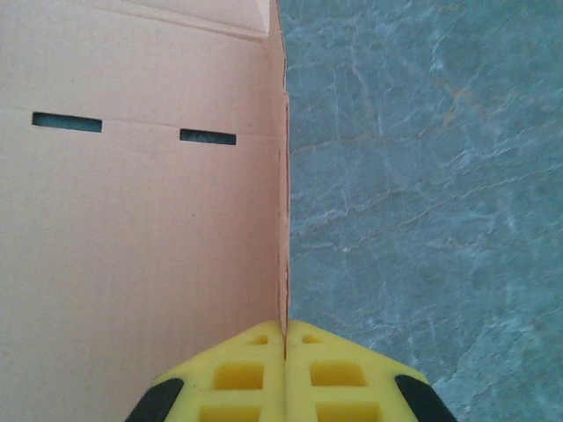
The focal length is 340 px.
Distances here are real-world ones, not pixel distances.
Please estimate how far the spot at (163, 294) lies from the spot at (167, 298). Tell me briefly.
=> That's roughly 0.2 centimeters.
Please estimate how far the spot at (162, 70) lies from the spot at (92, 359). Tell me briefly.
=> That's roughly 10.3 centimeters.
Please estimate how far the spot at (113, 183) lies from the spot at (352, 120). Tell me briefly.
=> That's roughly 10.7 centimeters.
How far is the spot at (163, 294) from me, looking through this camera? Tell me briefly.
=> Its depth is about 12.1 centimeters.
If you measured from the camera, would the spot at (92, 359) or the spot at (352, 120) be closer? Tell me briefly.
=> The spot at (92, 359) is closer.
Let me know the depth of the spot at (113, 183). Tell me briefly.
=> It's roughly 11.8 centimeters from the lens.
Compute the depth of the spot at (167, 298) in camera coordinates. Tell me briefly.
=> It's about 12.1 centimeters away.
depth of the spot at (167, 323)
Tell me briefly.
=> It's about 12.0 centimeters away.
